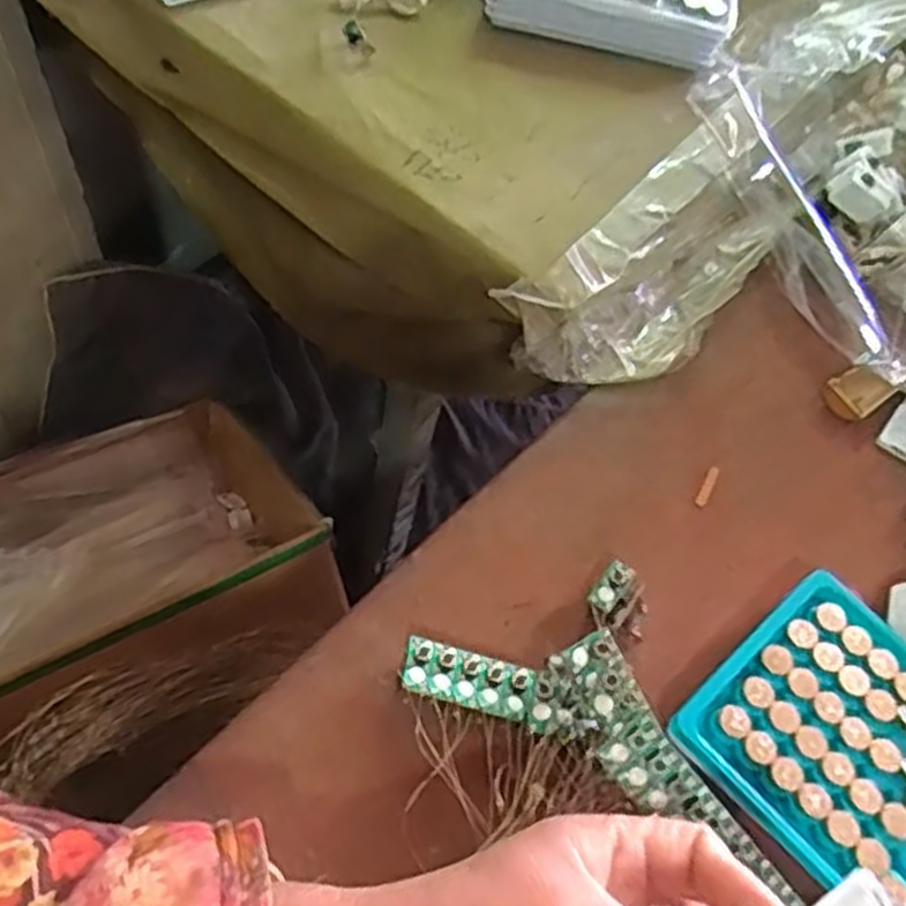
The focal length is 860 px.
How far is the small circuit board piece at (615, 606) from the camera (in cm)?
35.0
